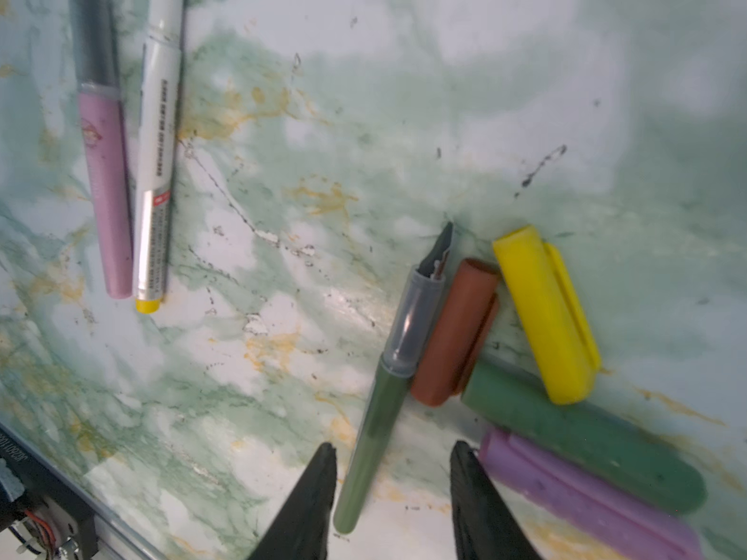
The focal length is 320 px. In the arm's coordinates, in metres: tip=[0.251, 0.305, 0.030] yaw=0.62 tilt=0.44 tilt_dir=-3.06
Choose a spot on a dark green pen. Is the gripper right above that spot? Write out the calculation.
Dark green pen: at (383, 395)
Spot straight below the gripper: (408, 416)
Offset right in the image ≈ -0.004 m
Offset up in the image ≈ 0.013 m
Image right, in the arm's axes = (cos(yaw), sin(yaw)) = (cos(0.62), sin(0.62)) = (0.814, 0.581)
Image up, in the arm's axes = (-sin(yaw), cos(yaw)) = (-0.581, 0.814)
Move = offset right × image right + offset up × image up = -0.004 × (0.814, 0.581) + 0.013 × (-0.581, 0.814) = (-0.011, 0.008) m
Goal = tip + move = (0.251, 0.305) + (-0.011, 0.008) = (0.240, 0.313) m
Distance to move = √((-0.011)² + 0.008²) = 0.014 m
Lined up (within 0.02 m)? 0.014 < 0.02, so yes
